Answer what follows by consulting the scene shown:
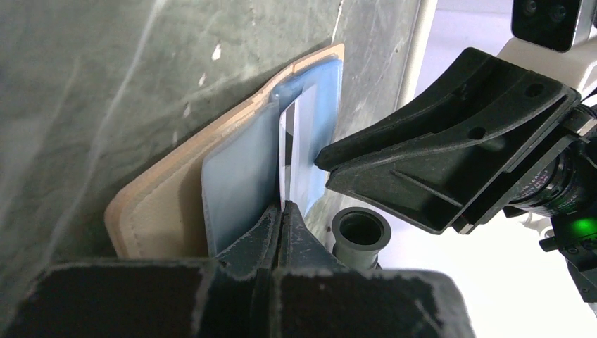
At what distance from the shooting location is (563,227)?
229 millimetres

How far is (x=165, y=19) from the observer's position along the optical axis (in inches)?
2.92

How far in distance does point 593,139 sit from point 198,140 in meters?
0.24

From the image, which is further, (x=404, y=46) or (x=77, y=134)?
(x=404, y=46)

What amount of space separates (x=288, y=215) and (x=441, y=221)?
0.11 metres

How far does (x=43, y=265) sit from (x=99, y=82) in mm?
40

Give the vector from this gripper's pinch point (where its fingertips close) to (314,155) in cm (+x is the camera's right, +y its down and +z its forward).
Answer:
(1.6, -2.7, 3.7)

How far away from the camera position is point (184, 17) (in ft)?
0.26

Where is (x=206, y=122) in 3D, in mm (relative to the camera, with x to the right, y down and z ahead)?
(-29, -16, 98)

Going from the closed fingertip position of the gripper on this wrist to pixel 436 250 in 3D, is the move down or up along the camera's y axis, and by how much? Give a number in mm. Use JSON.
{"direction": "down", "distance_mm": 182}

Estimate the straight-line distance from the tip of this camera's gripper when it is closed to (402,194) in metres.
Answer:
0.07

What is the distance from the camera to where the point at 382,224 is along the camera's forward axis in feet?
0.95

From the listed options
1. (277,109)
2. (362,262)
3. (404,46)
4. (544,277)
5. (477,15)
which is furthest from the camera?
(477,15)

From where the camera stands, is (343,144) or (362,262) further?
(362,262)

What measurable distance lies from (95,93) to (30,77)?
0.01 meters

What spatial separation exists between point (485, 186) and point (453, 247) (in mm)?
667

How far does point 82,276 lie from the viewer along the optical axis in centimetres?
3.3

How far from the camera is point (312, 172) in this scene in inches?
7.47

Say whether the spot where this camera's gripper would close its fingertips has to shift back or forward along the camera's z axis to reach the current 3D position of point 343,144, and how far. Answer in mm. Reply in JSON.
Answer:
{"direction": "forward", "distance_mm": 33}

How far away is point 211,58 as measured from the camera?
9.2cm

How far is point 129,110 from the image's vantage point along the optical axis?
0.07 meters

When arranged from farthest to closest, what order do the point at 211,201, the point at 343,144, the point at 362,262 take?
1. the point at 362,262
2. the point at 343,144
3. the point at 211,201

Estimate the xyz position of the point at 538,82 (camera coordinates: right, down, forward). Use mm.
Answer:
(120, -44, 149)

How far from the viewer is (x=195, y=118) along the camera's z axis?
0.09 m

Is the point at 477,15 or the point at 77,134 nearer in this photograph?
the point at 77,134

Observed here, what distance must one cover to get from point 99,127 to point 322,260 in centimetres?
6.1

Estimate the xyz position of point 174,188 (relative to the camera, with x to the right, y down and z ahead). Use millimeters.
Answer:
(-36, 5, 88)
